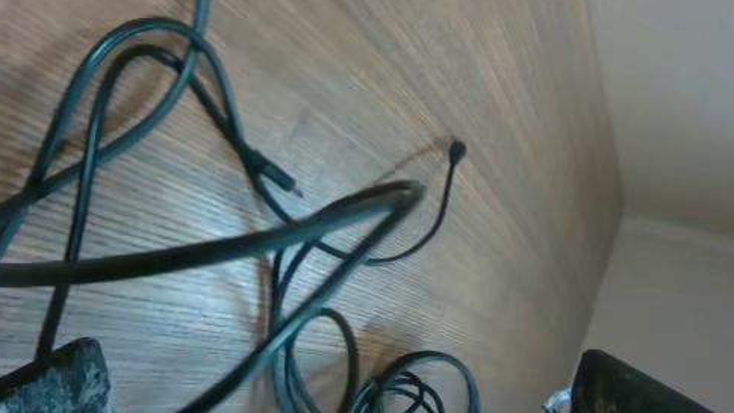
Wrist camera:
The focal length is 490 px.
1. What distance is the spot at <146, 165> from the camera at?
6.3 in
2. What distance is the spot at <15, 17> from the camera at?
4.8 in
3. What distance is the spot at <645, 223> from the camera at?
37.9 in
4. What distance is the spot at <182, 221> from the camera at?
6.9 in
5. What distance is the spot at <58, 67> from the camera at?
5.2 in
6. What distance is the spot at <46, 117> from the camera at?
5.2 in
